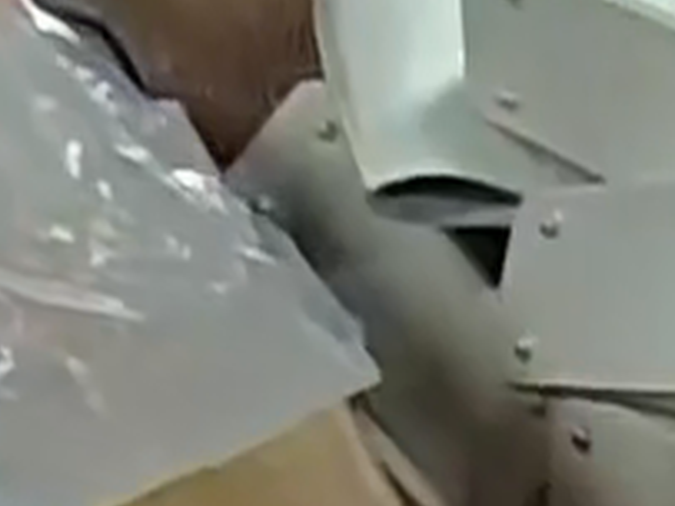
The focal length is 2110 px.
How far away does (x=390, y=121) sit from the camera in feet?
3.410

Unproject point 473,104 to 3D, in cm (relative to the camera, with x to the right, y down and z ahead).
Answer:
(6.4, -6.9, 99.5)

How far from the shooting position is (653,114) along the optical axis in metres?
0.925

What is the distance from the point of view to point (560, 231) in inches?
36.03

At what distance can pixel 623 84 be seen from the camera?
926mm

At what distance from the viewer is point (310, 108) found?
1094 mm

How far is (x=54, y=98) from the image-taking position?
504 mm

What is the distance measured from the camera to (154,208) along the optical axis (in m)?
0.466

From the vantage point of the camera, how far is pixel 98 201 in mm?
474

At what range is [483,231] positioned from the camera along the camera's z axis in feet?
3.291
